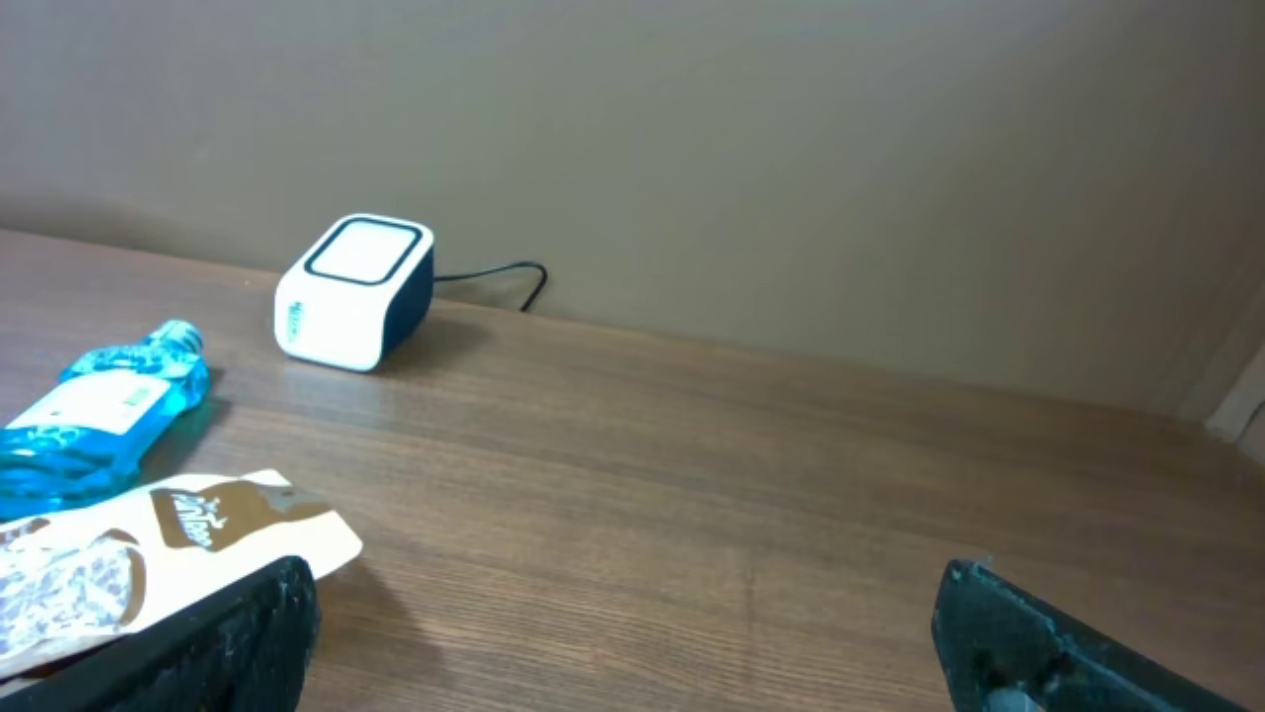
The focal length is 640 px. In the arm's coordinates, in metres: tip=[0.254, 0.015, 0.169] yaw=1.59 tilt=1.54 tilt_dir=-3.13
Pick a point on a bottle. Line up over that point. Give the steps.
Bottle: pixel (82, 436)
Going straight down, the gripper lands: below the image
Error right in the image: about -0.266 m
Error up in the image: about 0.205 m
Image right, in the arm's axes = (cos(yaw), sin(yaw)) = (cos(1.59), sin(1.59)) = (-0.019, 1.000)
Image up, in the arm's axes = (-sin(yaw), cos(yaw)) = (-1.000, -0.019)
Move = error right * image right + error up * image up = -0.266 * (-0.019, 1.000) + 0.205 * (-1.000, -0.019) = (-0.200, -0.270) m
Goal = tip + move = (0.254, 0.015) + (-0.200, -0.270) = (0.054, -0.255) m
Length of the move = sqrt((-0.200)^2 + (-0.270)^2) = 0.336 m
Lined up to begin with (within 0.02 m)? 0.336 >= 0.02, so no
